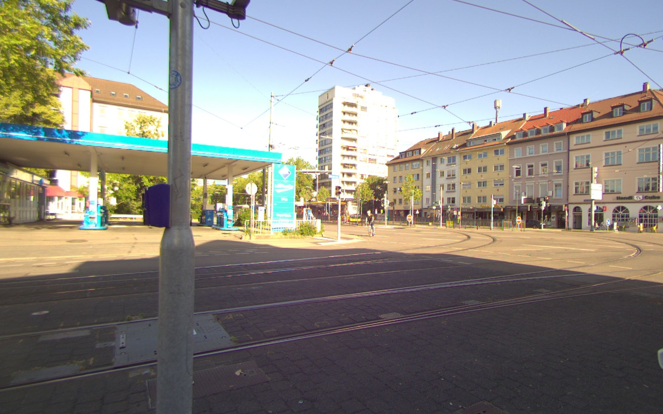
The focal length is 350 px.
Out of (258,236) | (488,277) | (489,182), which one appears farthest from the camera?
(489,182)

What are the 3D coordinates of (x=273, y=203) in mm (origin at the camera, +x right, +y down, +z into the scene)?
(-3240, -203, 19676)

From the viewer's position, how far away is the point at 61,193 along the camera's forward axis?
45.6 m

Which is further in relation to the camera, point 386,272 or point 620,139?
point 620,139

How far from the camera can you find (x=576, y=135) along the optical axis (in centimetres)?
5391

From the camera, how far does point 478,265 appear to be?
9107 mm

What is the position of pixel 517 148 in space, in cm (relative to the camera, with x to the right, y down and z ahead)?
(3253, -992, 6217)

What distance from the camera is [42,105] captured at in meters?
44.0

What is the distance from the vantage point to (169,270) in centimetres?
778

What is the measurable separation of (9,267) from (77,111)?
5053 cm

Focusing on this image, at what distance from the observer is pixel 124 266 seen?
334 inches

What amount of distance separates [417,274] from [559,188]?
58894mm

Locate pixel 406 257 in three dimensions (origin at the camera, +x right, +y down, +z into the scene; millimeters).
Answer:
(2283, 1475, 10765)

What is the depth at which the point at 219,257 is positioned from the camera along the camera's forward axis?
1034 centimetres

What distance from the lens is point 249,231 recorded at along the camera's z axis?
18.0m

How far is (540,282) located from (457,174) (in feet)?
229

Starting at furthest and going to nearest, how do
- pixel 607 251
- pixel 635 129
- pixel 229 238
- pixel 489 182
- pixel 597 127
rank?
pixel 489 182, pixel 597 127, pixel 635 129, pixel 229 238, pixel 607 251

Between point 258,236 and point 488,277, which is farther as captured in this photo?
point 258,236

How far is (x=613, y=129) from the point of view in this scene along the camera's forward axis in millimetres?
49943

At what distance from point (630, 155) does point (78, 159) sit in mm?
63156

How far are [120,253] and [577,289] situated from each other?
1271 centimetres

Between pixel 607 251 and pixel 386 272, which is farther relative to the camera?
pixel 607 251

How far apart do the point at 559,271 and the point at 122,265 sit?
34.9ft
